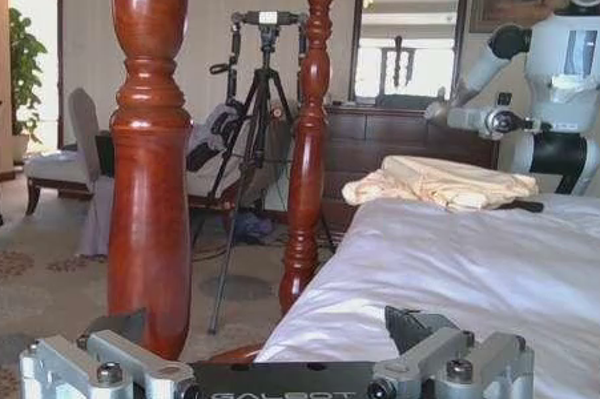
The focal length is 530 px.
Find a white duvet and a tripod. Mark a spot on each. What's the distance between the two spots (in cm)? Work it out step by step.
White duvet: pixel (566, 277), depth ~ 72.5 cm
Tripod: pixel (256, 109), depth ~ 228.9 cm
Difference across the image ~ 62.4 cm
Depth difference = 228.9 - 72.5 = 156.4 cm
Distance = sqrt(difference across the image**2 + depth difference**2) = sqrt(62.4**2 + 156.4**2) = 168.4 cm
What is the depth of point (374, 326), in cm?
53.9
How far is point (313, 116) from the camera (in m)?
1.39
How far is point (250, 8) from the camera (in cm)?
379.5
